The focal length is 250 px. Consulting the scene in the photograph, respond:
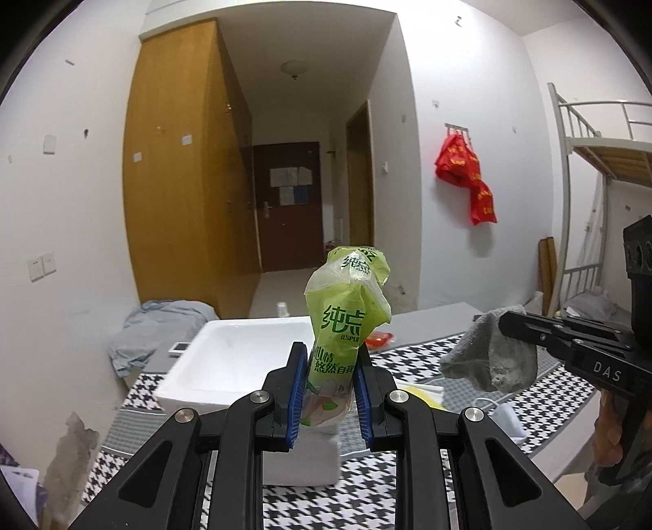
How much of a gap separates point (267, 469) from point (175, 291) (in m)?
1.492

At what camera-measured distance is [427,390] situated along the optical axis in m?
0.391

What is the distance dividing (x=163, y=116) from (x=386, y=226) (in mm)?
1841

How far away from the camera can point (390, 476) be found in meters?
0.245

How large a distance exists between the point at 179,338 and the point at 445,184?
173.4 cm

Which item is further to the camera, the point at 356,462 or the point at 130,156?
the point at 130,156

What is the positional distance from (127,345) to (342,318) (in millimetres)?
1388

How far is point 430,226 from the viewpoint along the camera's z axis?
4.686ft

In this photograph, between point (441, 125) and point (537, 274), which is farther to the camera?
point (537, 274)

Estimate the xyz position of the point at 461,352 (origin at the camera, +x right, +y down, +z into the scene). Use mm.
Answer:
(108, 55, 176)

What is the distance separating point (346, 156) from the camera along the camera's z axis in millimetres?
2790

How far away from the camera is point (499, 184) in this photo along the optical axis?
55.89 inches

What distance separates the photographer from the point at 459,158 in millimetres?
1209

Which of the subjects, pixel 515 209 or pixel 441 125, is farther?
pixel 515 209

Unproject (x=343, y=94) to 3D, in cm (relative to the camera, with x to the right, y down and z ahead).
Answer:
(19.4, -238.4, 250.0)

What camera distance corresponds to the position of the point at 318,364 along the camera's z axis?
0.093m

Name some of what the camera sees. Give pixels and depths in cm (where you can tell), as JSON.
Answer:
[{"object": "white foam block", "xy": [302, 457], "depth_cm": 21.2}, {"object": "bunk bed", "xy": [591, 163]}, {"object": "grey cloth", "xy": [489, 359], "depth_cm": 16.0}, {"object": "green tissue pack", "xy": [346, 318], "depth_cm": 9.1}, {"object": "white foam box", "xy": [236, 359], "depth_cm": 35.0}]

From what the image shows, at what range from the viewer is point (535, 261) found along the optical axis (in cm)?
170.3
